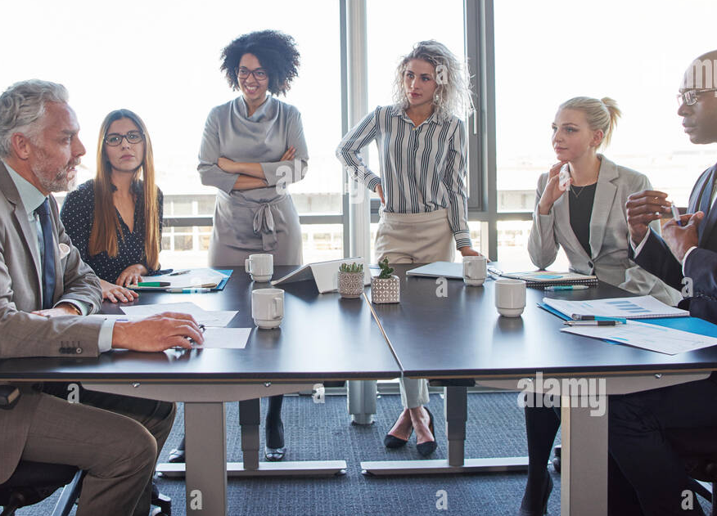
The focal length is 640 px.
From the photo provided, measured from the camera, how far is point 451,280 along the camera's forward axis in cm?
248

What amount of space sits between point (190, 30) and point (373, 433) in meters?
2.56

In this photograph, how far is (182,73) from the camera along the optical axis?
3746mm

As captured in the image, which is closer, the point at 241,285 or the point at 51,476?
the point at 51,476

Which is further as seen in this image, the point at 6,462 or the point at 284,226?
the point at 284,226

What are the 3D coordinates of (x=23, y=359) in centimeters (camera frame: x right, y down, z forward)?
(-78, 24, 145)

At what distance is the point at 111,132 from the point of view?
2541 millimetres

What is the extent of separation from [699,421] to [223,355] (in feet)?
4.19

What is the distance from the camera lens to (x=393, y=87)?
3154 millimetres

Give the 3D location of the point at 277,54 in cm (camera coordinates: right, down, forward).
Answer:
(-42, -107, 325)

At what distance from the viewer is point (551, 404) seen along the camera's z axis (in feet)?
5.73

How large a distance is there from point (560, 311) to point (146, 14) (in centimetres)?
312

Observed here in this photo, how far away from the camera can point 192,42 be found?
374cm

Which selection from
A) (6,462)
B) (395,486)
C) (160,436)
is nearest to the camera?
(6,462)

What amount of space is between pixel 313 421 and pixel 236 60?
6.44 ft

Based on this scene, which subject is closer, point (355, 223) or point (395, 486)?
point (395, 486)

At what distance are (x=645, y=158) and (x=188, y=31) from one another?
2897 millimetres

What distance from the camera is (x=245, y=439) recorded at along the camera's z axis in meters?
2.75

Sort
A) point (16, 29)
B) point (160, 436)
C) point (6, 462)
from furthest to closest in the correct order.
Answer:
1. point (16, 29)
2. point (160, 436)
3. point (6, 462)

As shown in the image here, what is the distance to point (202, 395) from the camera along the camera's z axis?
142cm

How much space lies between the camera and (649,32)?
13.0 ft

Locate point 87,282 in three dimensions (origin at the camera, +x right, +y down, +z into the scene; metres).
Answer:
(-0.90, 0.08, 2.07)

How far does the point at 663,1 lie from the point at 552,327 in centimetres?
316
